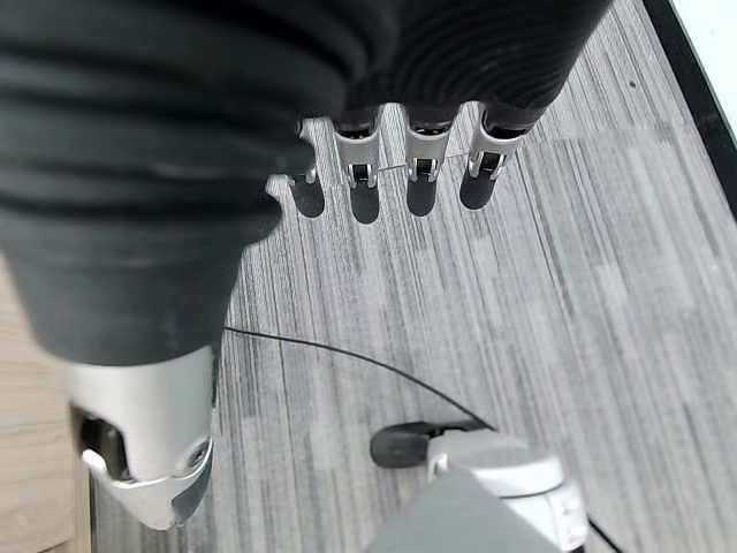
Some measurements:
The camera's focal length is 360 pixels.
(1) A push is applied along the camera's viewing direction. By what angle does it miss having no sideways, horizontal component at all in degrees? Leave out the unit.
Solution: 14
